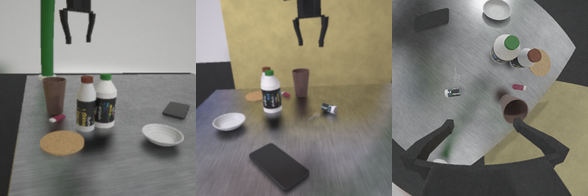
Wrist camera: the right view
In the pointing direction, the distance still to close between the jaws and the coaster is 19 centimeters.
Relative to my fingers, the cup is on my right.
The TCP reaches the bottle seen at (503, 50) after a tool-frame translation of 5 centimeters to the right, 12 centimeters up and 9 centimeters forward.
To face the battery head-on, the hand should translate 9 centimeters to the left and 1 centimeter up.
